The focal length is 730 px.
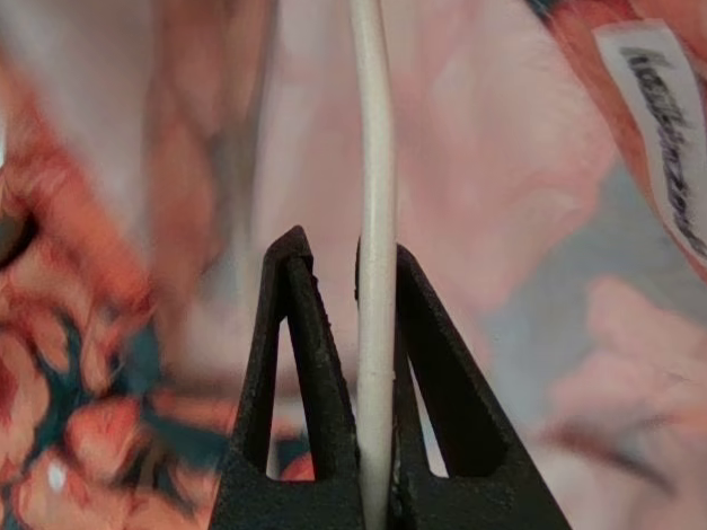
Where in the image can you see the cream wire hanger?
(373, 157)

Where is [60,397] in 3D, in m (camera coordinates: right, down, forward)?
(-0.157, 0.071, 0.369)

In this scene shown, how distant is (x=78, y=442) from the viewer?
0.350 metres

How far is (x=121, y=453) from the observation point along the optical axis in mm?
340

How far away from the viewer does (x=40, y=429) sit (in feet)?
1.184

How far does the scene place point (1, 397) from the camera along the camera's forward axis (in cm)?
37.5

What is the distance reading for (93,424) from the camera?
1.162 feet

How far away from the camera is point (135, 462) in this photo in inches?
13.21

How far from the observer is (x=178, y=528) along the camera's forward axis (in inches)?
12.48

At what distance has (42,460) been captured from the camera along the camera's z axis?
0.348 meters
